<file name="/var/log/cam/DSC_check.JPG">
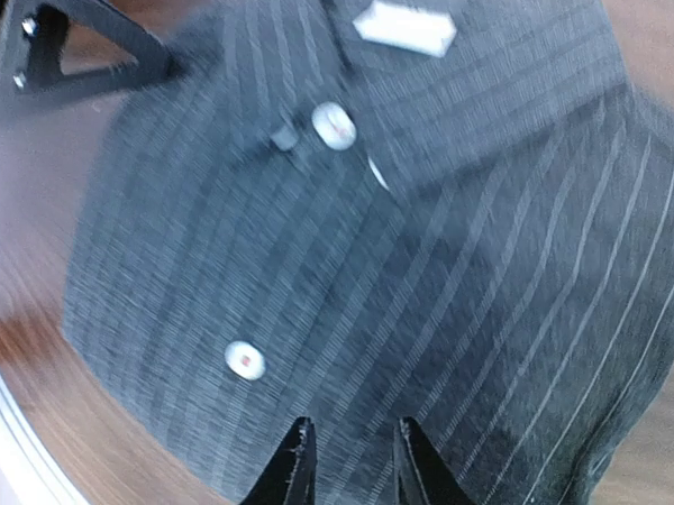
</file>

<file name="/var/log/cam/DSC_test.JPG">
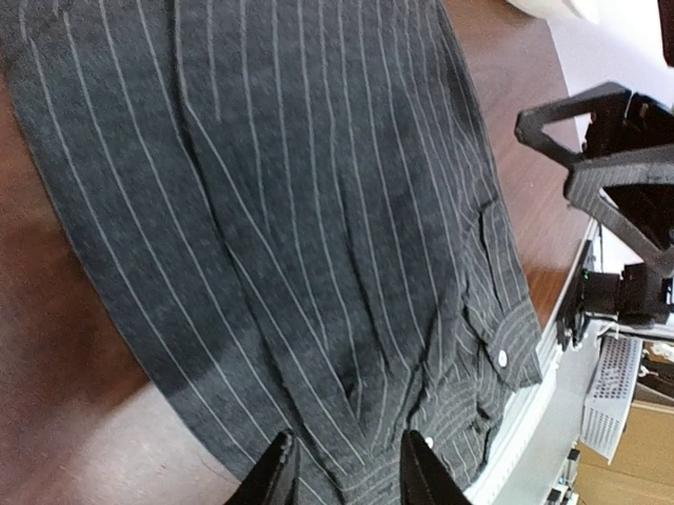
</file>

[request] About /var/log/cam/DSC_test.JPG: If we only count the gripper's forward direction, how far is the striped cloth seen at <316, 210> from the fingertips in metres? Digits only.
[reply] 0.071
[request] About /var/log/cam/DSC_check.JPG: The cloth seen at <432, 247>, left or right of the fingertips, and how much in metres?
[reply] 0.024 to the right
